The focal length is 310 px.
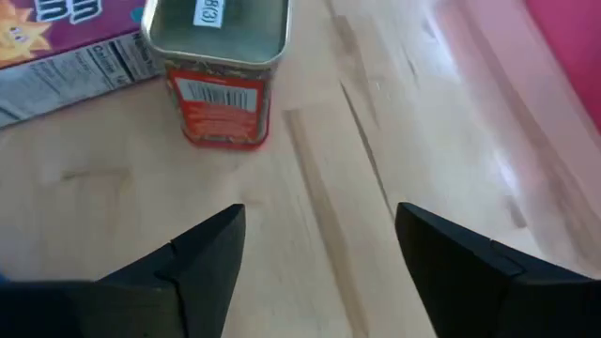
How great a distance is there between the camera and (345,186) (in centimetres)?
18.0

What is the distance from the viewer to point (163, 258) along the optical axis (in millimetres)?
66

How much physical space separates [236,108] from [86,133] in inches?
3.66

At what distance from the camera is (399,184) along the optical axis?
18.6cm

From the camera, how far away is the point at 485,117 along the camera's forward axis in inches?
8.36

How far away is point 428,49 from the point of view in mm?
222

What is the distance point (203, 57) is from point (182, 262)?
0.225 feet

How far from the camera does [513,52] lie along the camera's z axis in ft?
0.775

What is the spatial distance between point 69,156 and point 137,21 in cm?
7.9

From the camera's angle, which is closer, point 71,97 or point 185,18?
point 185,18

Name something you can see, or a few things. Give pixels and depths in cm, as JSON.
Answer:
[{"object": "tin", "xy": [221, 69], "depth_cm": 10.7}]

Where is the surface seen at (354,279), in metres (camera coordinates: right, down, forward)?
(0.030, 0.060, 0.165)

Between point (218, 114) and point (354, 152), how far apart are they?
0.286 feet

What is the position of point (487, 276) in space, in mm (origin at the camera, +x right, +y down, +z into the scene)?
(40, 23, 63)

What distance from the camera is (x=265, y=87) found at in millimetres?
117

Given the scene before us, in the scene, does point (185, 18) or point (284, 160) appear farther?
point (284, 160)

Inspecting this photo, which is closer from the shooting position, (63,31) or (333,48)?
(63,31)

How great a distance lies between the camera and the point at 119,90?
0.173 meters
